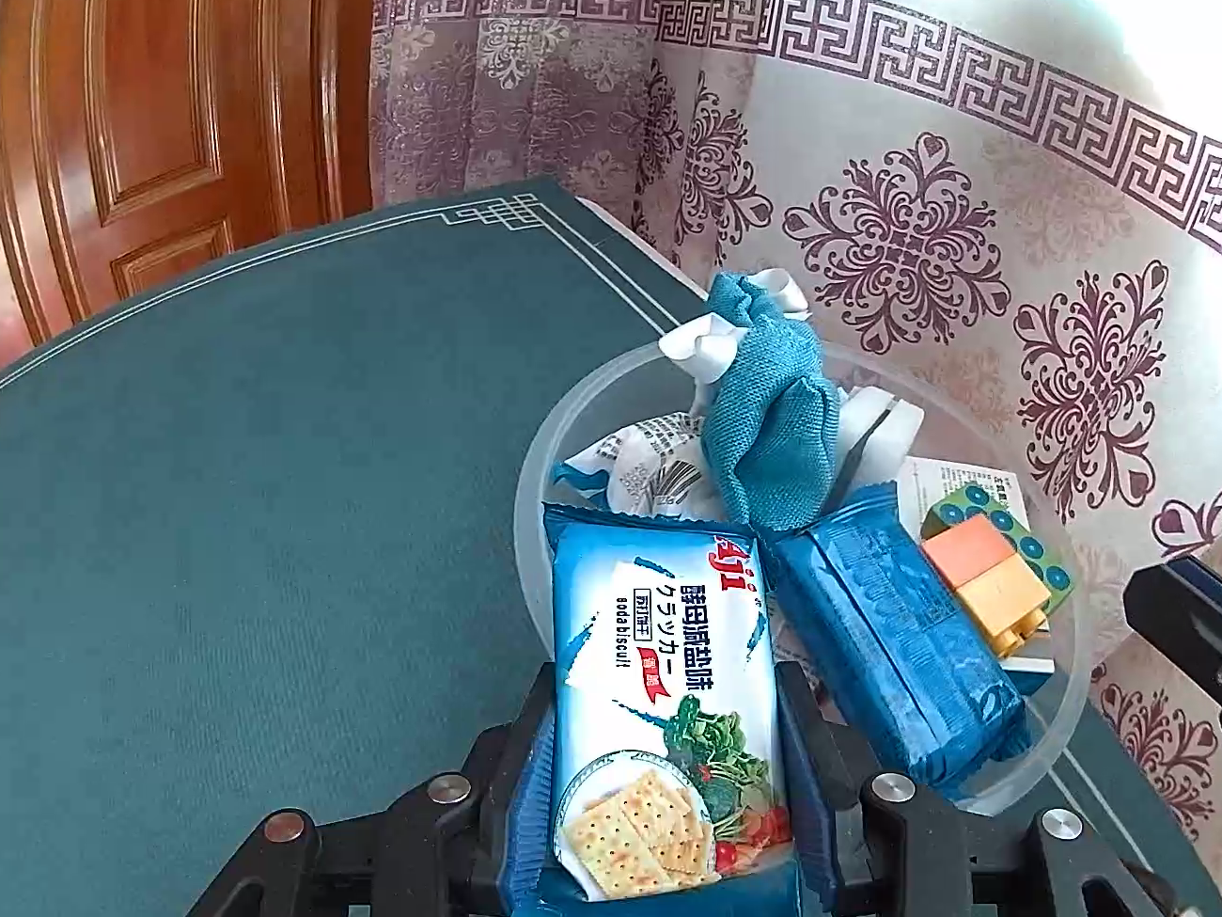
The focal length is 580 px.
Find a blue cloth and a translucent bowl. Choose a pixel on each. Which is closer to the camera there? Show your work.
Blue cloth: pixel (774, 415), depth ~ 15.2 cm
Translucent bowl: pixel (637, 385), depth ~ 23.6 cm
Compare the depths: 15.2 < 23.6
Closer: blue cloth
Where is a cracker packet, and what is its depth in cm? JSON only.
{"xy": [674, 869], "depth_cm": 8.7}
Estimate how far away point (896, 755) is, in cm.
13.1
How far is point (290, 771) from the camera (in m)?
0.140
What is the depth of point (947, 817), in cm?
7.0
